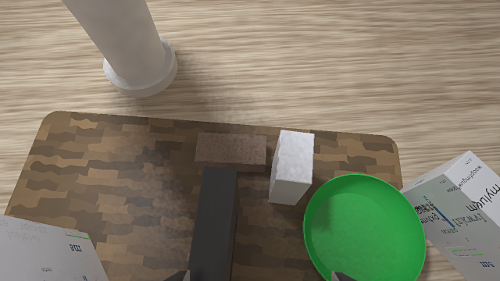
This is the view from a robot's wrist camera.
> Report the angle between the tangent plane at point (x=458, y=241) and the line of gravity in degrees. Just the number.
0
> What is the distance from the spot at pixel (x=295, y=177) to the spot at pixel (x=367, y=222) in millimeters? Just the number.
123
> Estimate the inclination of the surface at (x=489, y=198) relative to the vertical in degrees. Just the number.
90
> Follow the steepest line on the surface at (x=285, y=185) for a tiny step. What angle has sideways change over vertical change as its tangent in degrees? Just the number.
0
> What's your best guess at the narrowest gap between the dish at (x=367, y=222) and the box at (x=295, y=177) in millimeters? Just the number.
9
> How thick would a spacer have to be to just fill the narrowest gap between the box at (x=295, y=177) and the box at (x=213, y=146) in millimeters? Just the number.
8
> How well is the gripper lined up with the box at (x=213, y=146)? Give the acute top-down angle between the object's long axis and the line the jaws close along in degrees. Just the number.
2
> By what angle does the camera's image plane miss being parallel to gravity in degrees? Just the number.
66
